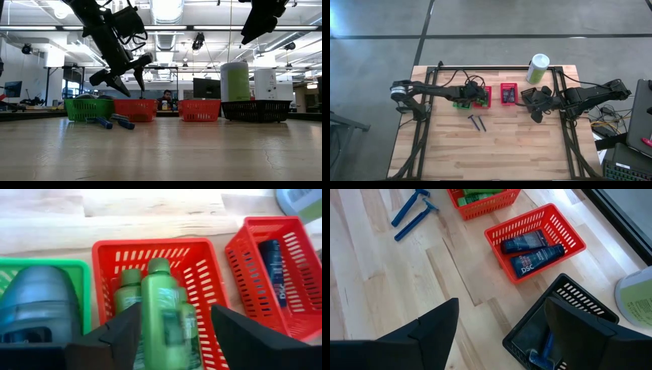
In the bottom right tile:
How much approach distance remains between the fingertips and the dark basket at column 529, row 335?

The dark basket at column 529, row 335: 13.9 centimeters.

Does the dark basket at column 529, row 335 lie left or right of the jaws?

Right.

